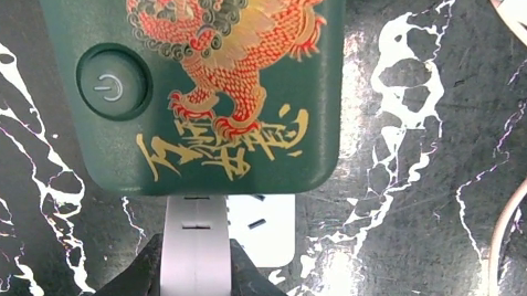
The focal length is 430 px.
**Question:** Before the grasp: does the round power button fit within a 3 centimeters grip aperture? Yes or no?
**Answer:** yes

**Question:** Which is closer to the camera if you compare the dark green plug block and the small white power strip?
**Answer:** the dark green plug block

